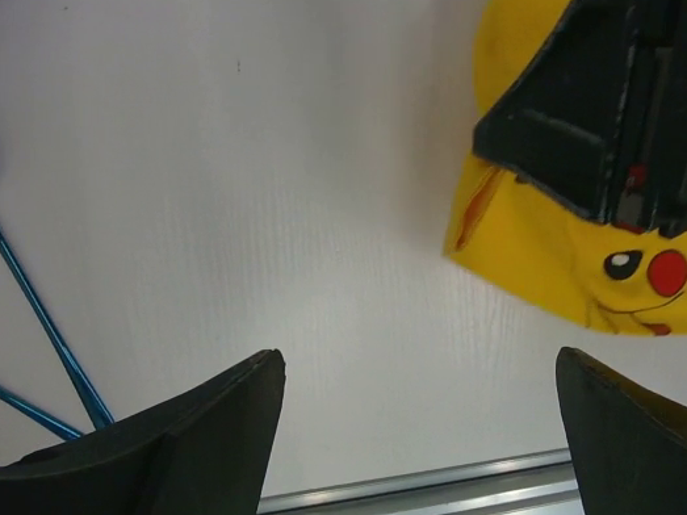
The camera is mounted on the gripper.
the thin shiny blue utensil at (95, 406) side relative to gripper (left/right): left
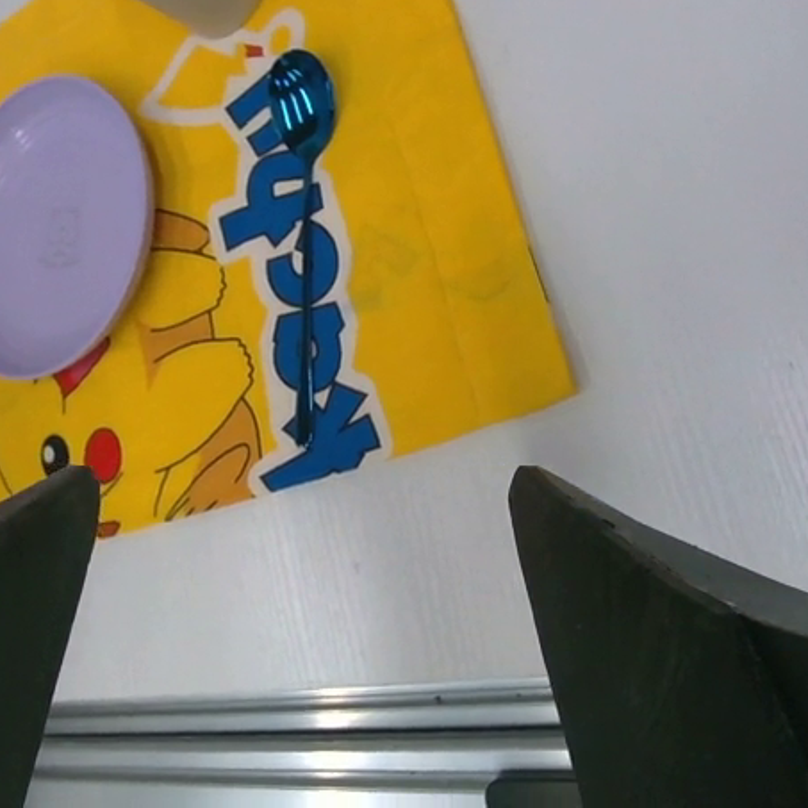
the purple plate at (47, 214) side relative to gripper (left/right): left
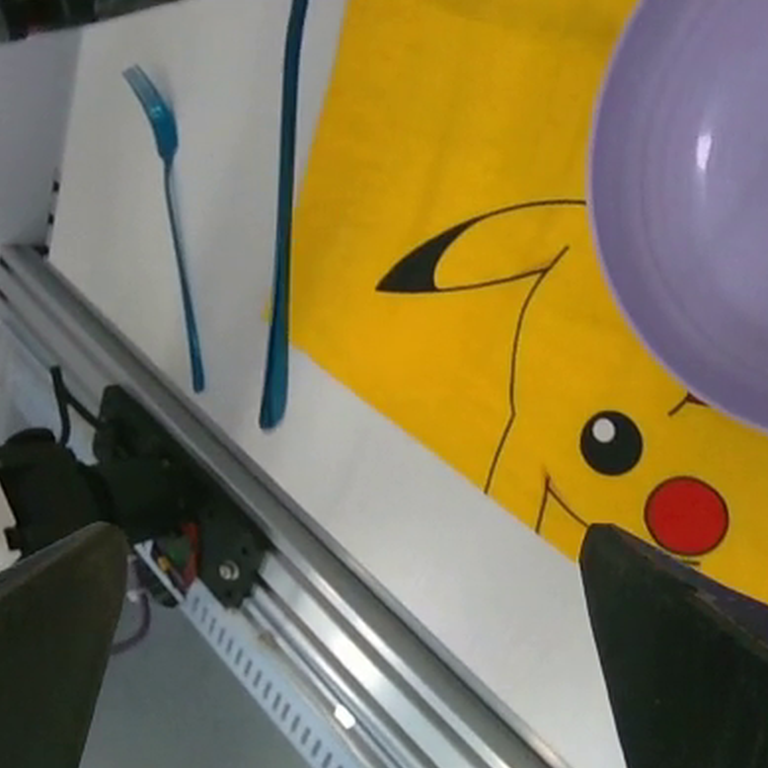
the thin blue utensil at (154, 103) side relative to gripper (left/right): left
